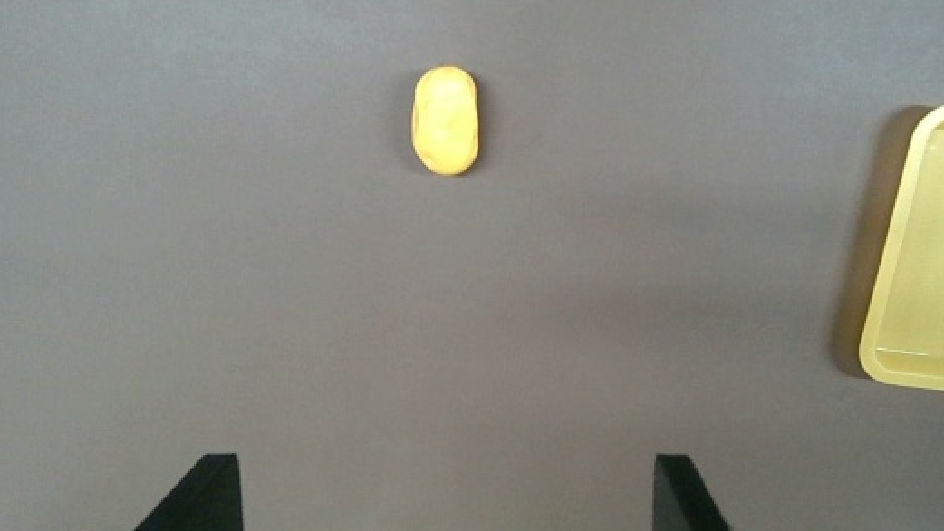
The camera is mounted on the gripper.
Question: What is the longest measurement of the yellow potato in cm?
Answer: 9.1 cm

Question: Is the yellow potato more than 3 cm wide, edge to edge? Answer yes or no.
Answer: Yes

Question: Estimate the distance between the camera and the yellow potato. I need it in cm.
Answer: 58.5 cm

